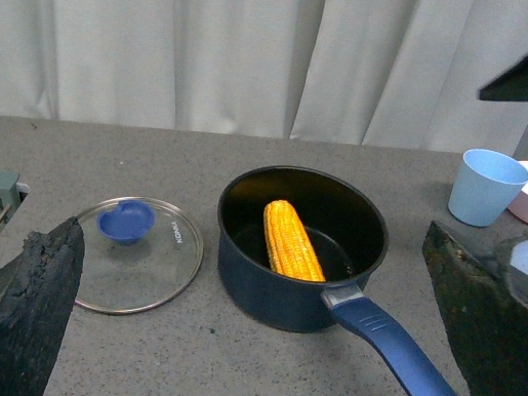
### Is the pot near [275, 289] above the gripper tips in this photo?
nope

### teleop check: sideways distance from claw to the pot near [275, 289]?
right by 4.6 centimetres

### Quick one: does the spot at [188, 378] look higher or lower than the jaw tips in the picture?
lower

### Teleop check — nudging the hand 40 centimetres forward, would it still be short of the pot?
nope

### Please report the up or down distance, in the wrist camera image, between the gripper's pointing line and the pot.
down by 21.9 centimetres

